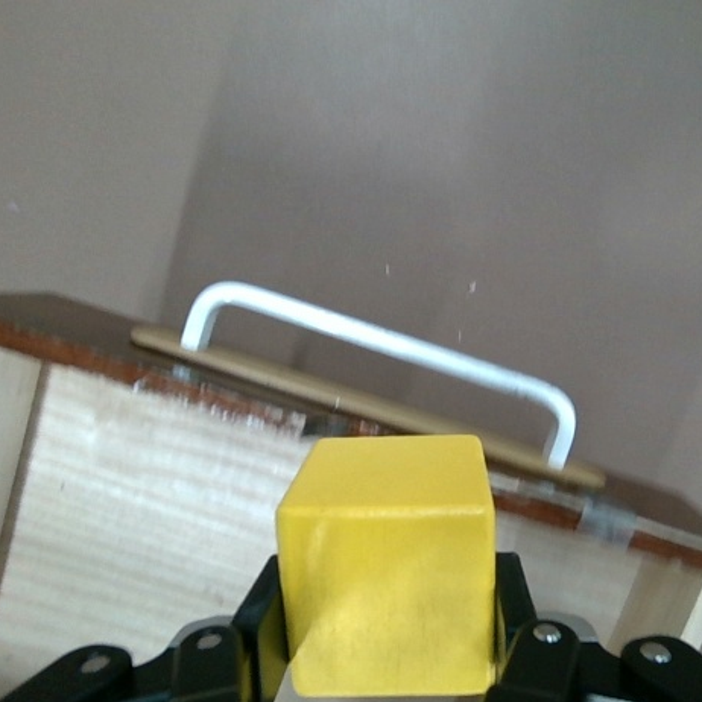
<question>The yellow block located at (386, 520) — how wide is it in reality? I need it in centimeters. Leave out the unit.</question>
<answer>4.9</answer>
<question>Camera-to-yellow block located at (386, 520) range? I need it in centimeters. Leave out the unit.</question>
<answer>13.4</answer>
<question>The white handle located at (221, 295) is how far from the camera? I need it in centimeters. Leave out the unit.</question>
<answer>23.3</answer>
